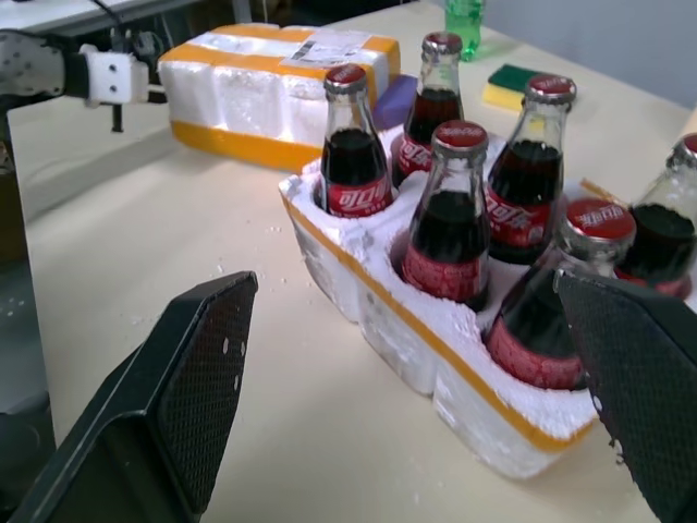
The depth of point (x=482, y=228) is 24.2 cm.
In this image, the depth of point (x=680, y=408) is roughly 6.4 cm.
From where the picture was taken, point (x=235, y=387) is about 8.5 cm away.
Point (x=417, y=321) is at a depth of 24.2 cm.
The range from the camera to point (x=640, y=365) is 7.1 cm.
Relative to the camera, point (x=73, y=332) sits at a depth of 37.0 cm.
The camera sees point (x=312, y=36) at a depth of 53.3 cm.
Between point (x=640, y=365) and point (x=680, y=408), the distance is 0.9 cm.
